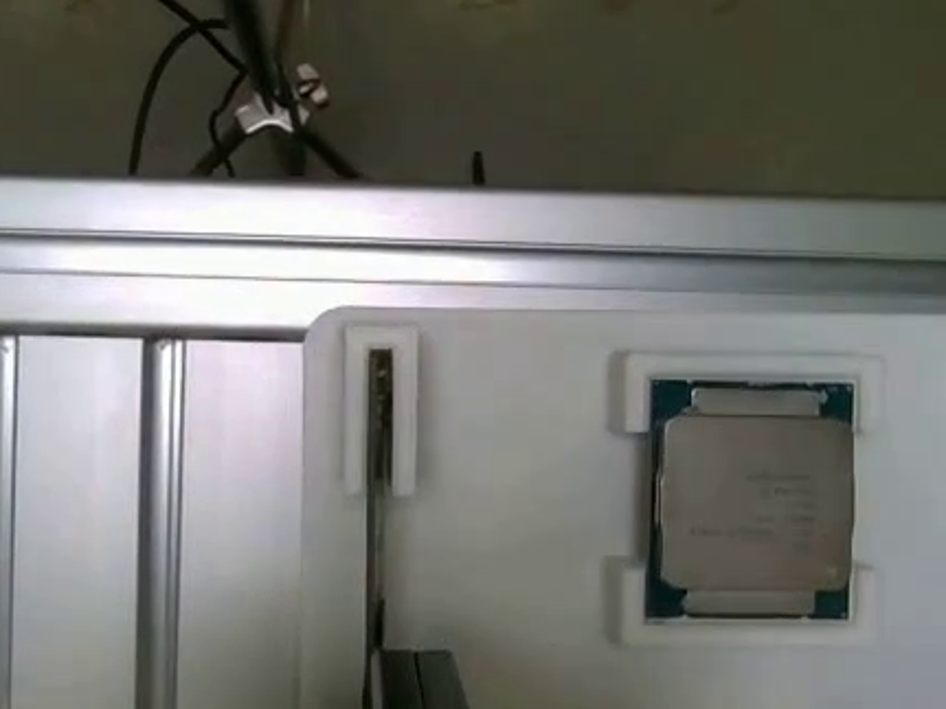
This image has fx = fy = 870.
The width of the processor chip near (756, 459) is 43 mm.
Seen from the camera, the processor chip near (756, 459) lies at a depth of 185 mm.
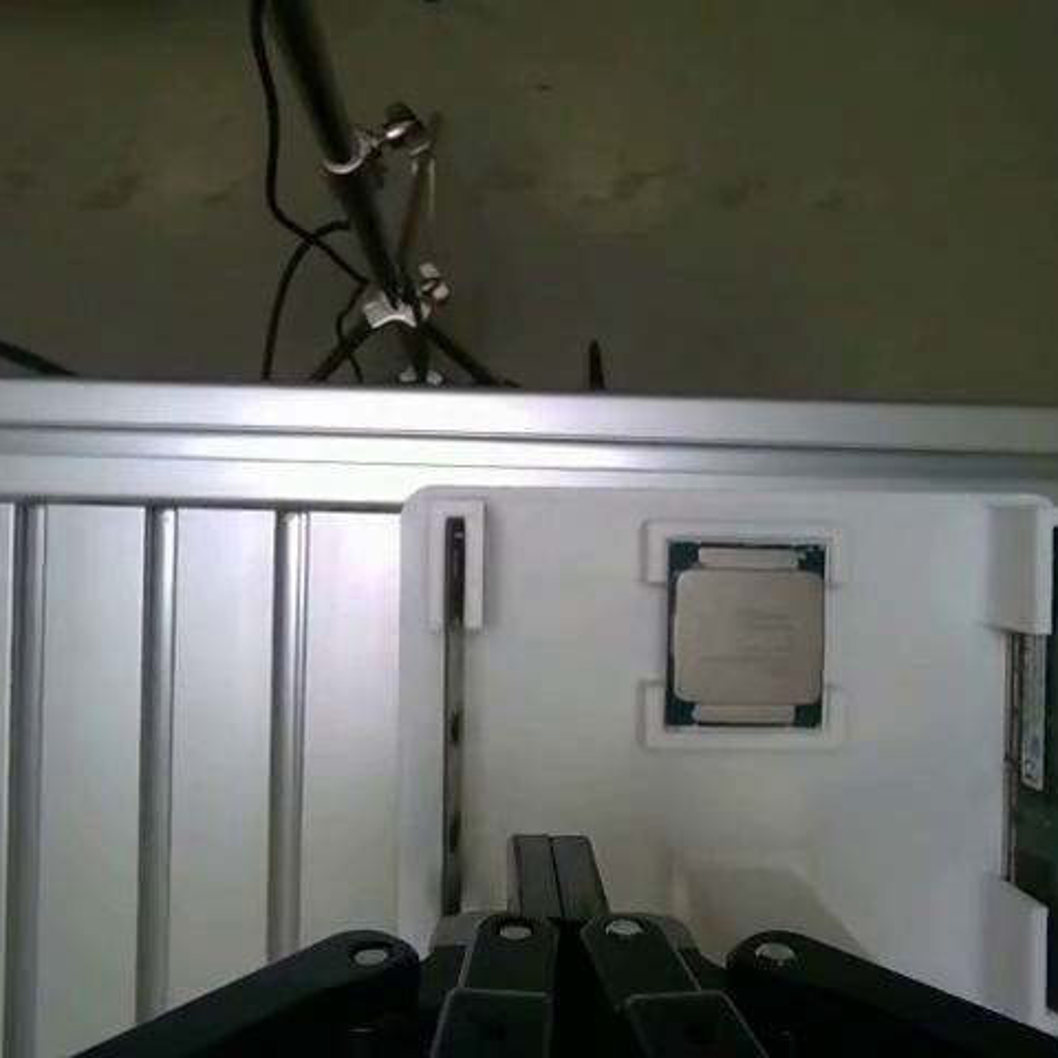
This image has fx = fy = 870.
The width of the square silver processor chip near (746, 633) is 41 mm.
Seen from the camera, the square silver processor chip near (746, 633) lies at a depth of 242 mm.
